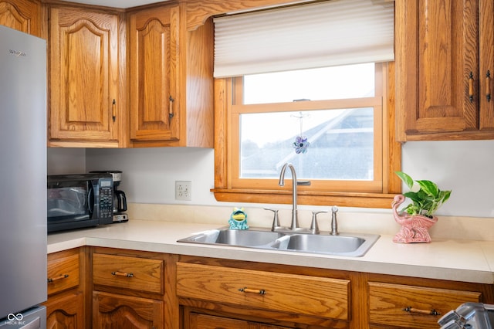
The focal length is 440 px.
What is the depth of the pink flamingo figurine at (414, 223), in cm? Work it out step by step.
Opposite edges: (402, 194), (402, 243)
True size ≈ 21.2 cm
Apparent size = 243 − 194 = 49 px
Distance = focal length × true size / apparent size = 440 × 21.2 / 49 = 190.4 cm
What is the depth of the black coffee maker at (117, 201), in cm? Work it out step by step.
Opposite edges: (105, 170), (114, 223)
True size ≈ 32.1 cm
Apparent size = √((114 − 105)² + (223 − 170)²) = 54 px
Distance = focal length × true size / apparent size = 440 × 32.1 / 54 = 261.6 cm
